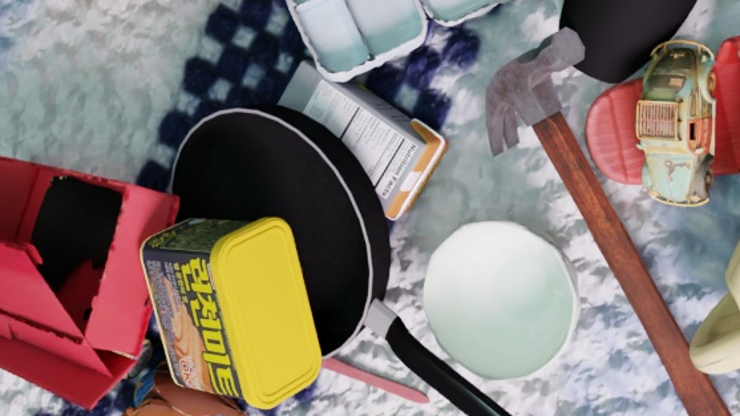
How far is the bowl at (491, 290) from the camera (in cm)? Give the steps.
Edges: (500, 221), (500, 380)
Physical span ≈ 11.6 cm
Span in the image = 380 - 221 = 159 px
Focal length ≈ 1220 px
Depth = focal length · physical span / span in the image = 1220 · 11.6 / 159 = 89.0 cm
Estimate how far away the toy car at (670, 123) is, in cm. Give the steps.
Edges: (675, 39), (674, 205)
Physical span ≈ 11.0 cm
Span in the image = √((675 - 674)² + (205 - 39)²) = 166 px
Depth = focal length · physical span / span in the image = 1220 · 11.0 / 166 = 80.8 cm
